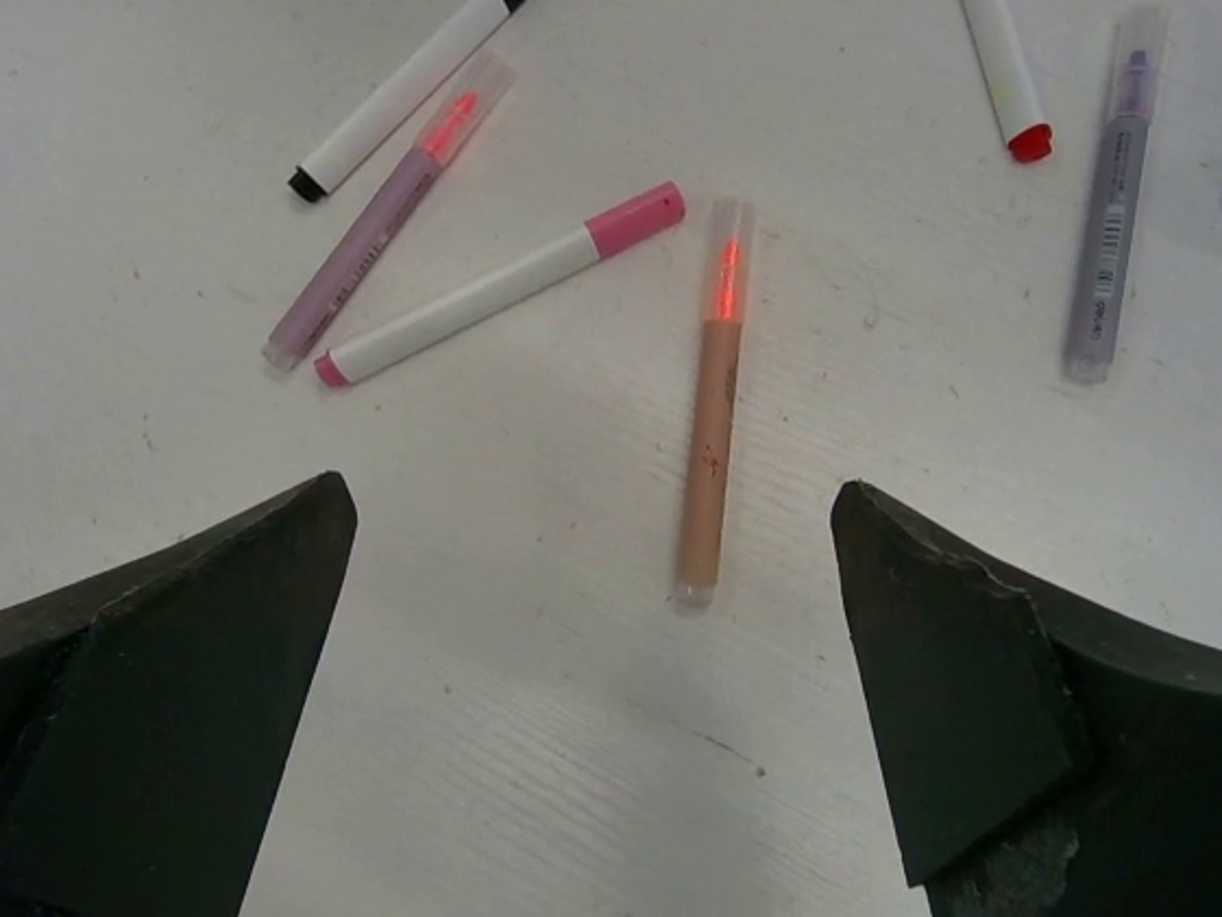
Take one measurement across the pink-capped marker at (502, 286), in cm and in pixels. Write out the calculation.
Physical size ≈ 12.3 cm
Endpoints: (320, 378), (682, 197)
Size in the image = sqrt((682 - 320)^2 + (378 - 197)^2) = 405 px
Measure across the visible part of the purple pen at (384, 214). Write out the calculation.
Physical size ≈ 12.1 cm
Endpoints: (272, 364), (500, 61)
Size in the image = sqrt((500 - 272)^2 + (364 - 61)^2) = 379 px
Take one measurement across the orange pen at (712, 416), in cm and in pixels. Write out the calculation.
Physical size ≈ 12.2 cm
Endpoints: (693, 603), (735, 198)
Size in the image = sqrt((735 - 693)^2 + (603 - 198)^2) = 407 px
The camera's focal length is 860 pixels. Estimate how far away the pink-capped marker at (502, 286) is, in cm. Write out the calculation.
Distance = focal length * physical size / size in the image = 860 * 12.3 / 405 = 26.1 cm
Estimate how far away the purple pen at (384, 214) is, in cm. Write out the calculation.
Distance = focal length * physical size / size in the image = 860 * 12.1 / 379 = 27.5 cm
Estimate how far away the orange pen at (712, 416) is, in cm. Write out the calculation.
Distance = focal length * physical size / size in the image = 860 * 12.2 / 407 = 25.8 cm
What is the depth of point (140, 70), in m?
0.294
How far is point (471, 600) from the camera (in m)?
0.248
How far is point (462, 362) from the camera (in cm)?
26.2
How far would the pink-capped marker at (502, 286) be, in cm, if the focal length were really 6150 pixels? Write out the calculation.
Distance = focal length * physical size / size in the image = 6150 * 12.3 / 405 = 186.8 cm
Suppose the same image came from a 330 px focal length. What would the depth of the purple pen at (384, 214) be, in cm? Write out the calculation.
Distance = focal length * physical size / size in the image = 330 * 12.1 / 379 = 10.5 cm
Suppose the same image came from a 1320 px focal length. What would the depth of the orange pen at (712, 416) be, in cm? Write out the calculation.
Distance = focal length * physical size / size in the image = 1320 * 12.2 / 407 = 39.6 cm
